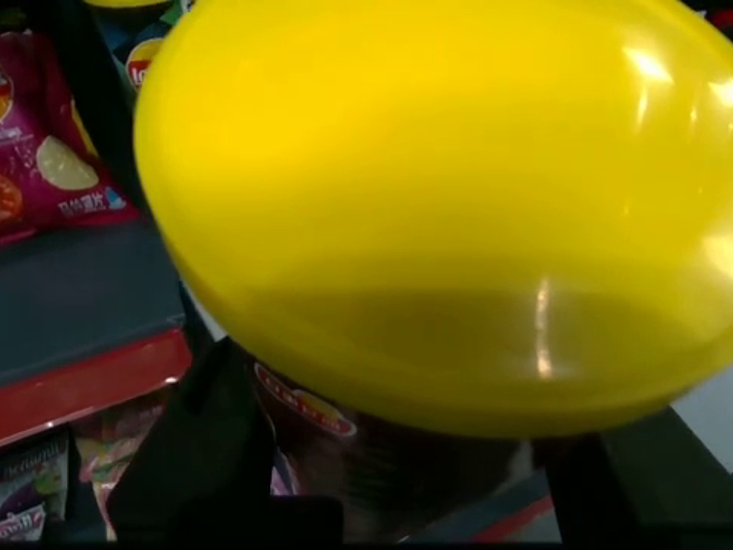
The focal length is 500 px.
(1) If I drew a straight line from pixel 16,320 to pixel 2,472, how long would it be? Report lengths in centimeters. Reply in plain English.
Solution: The real-world distance between pixel 16,320 and pixel 2,472 is approximately 47.5 cm.
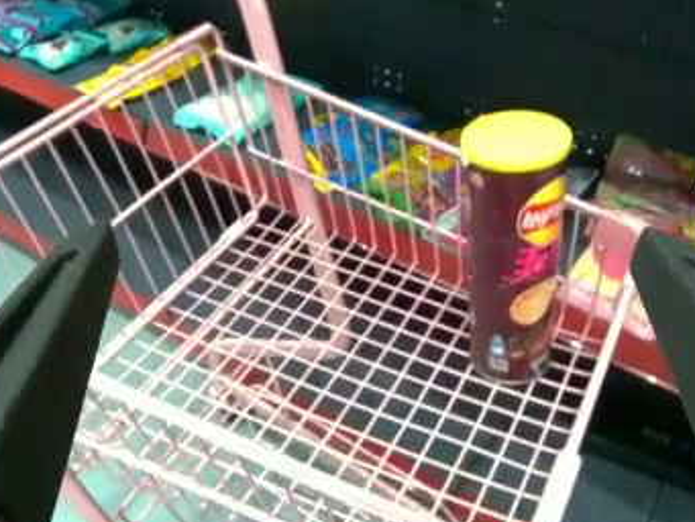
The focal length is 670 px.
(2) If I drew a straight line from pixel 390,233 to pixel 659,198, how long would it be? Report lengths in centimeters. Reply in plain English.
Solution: The real-world distance between pixel 390,233 and pixel 659,198 is approximately 34.4 cm.
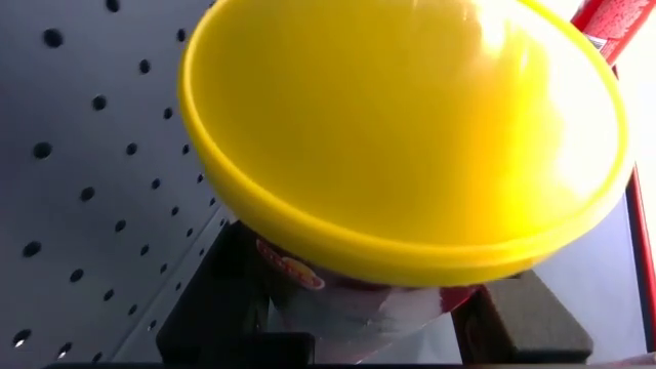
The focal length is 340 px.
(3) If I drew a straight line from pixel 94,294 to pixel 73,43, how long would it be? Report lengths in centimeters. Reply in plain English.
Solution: The real-world distance between pixel 94,294 and pixel 73,43 is approximately 11.9 cm.
